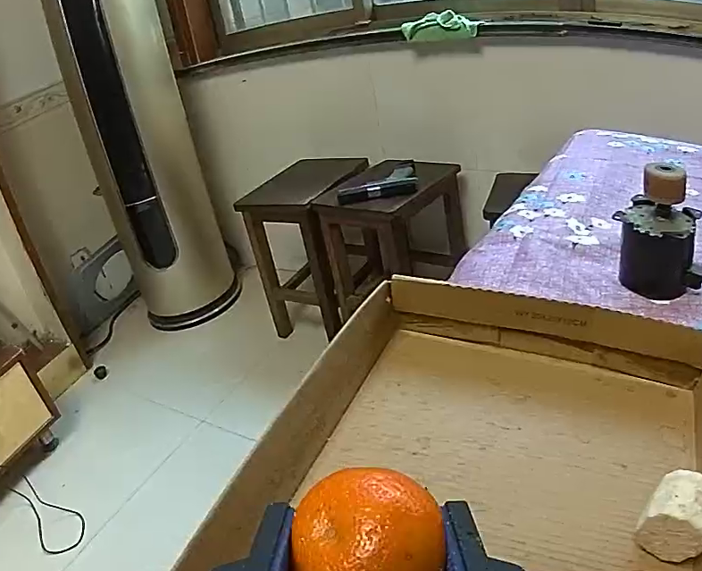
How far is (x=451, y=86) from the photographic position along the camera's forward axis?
1.420 metres

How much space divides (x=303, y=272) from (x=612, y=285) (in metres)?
1.424

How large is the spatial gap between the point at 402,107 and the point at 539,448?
1410 millimetres

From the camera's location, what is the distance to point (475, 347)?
328 mm

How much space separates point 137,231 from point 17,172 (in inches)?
20.57

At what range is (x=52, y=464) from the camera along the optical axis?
4.680 feet

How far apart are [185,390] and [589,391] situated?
1513 mm

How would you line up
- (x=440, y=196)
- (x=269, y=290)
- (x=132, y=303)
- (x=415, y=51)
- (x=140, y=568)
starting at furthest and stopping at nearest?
(x=132, y=303) → (x=269, y=290) → (x=440, y=196) → (x=415, y=51) → (x=140, y=568)

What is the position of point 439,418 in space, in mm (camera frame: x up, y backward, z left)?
(-69, -280, -47)

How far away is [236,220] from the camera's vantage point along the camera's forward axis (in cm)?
211.7

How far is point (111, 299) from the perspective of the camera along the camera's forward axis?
2.071 meters

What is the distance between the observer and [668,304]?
0.350 metres

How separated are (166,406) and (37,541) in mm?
571

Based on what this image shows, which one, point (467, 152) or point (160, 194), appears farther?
point (160, 194)

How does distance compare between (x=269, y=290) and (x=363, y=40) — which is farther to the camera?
(x=269, y=290)

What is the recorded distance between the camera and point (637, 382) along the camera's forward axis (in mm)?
286

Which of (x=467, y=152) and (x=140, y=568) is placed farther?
(x=467, y=152)

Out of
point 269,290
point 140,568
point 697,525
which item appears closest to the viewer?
point 697,525

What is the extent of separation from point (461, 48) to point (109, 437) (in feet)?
4.847

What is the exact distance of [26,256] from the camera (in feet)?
5.308

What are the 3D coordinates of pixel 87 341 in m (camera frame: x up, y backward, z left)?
(-0.187, -1.959, 1.019)

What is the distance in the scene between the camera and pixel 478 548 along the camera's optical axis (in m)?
0.092

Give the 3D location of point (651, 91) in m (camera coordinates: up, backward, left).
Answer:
(0.495, -1.132, -0.708)
